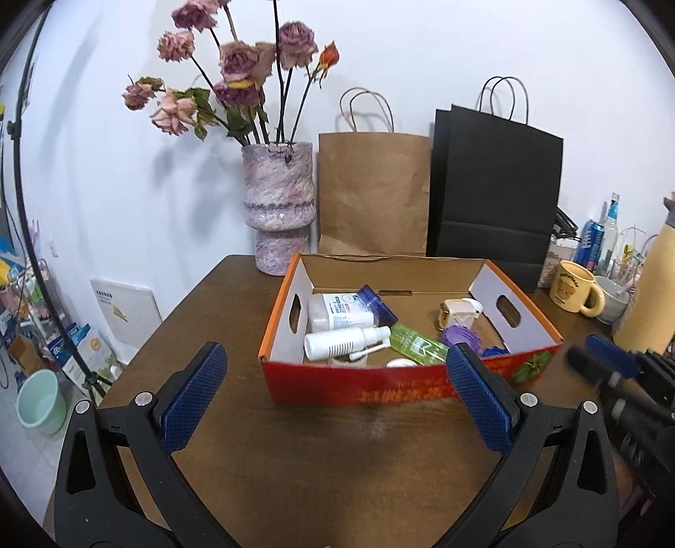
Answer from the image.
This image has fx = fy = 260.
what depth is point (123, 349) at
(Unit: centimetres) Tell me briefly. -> The z-distance from the camera to point (123, 349) is 86.5 cm.
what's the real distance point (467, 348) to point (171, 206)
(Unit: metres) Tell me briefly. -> The Euclidean distance from point (467, 348) to point (171, 206) measures 0.677 m.
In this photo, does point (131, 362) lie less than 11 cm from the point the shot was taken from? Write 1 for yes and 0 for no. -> 0
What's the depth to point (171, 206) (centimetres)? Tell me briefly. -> From the lens, point (171, 206) is about 54.8 cm away.
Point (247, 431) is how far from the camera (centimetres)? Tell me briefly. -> Point (247, 431) is at a depth of 20.1 cm.
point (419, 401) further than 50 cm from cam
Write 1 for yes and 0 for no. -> 0
